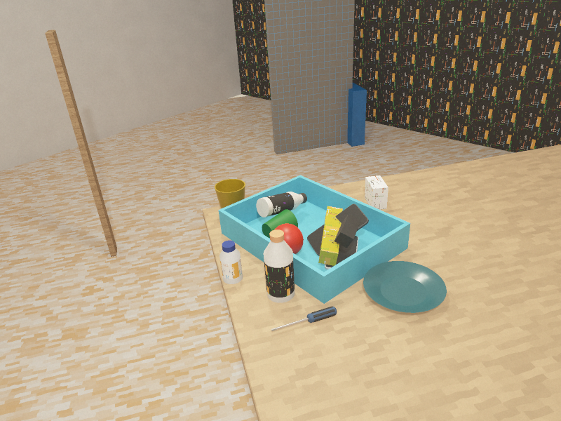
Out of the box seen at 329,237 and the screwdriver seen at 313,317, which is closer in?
the screwdriver

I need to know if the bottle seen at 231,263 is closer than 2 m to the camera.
yes

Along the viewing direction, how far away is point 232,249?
1.014 m

